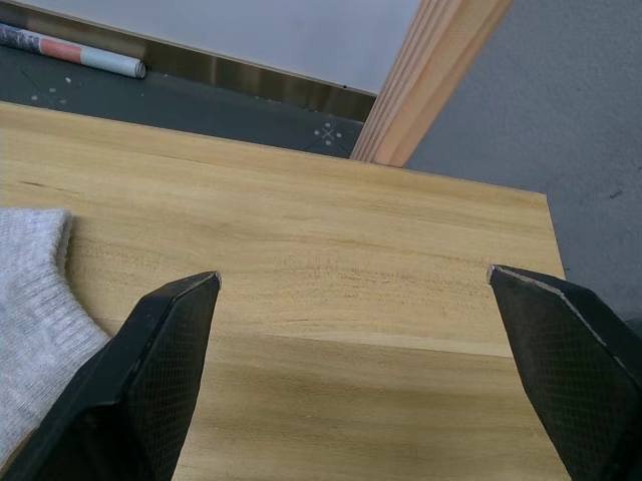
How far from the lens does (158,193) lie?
0.192 m

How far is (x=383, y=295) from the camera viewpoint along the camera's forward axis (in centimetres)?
19.3

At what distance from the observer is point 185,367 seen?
78mm

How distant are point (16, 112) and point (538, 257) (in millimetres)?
291

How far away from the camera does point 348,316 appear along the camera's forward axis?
0.184 m

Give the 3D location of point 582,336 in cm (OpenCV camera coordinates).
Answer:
(4.6, 1.7, 6.9)

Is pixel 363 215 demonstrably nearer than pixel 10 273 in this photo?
No

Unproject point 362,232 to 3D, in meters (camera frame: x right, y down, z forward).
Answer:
(0.021, -0.003, 0.208)

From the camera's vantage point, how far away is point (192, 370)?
82 mm

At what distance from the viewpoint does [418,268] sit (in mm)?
205

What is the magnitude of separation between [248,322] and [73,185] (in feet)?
0.347

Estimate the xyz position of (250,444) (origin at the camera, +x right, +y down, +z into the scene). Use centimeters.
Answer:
(-2.8, 8.0, 15.2)

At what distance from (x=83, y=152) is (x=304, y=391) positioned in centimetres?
15.7

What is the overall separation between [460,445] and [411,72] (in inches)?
7.32

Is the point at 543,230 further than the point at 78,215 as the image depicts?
Yes

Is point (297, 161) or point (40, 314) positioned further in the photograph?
point (297, 161)

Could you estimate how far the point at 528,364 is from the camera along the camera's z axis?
0.088m

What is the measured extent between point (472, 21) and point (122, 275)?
0.188 m

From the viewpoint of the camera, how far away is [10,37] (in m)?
1.054

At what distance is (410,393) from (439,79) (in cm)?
15.3

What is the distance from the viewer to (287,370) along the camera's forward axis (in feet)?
0.549
